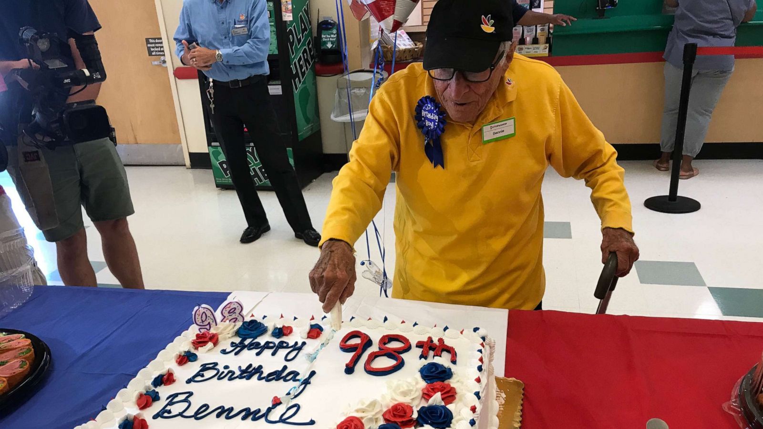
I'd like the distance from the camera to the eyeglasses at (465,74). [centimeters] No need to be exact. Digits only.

127

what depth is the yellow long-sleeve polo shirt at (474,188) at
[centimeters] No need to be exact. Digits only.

137

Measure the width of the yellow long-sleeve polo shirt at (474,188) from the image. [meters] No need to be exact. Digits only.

0.53

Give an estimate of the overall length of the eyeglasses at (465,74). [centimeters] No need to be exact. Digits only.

13

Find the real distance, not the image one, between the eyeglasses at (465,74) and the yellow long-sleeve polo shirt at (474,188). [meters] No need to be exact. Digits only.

0.23

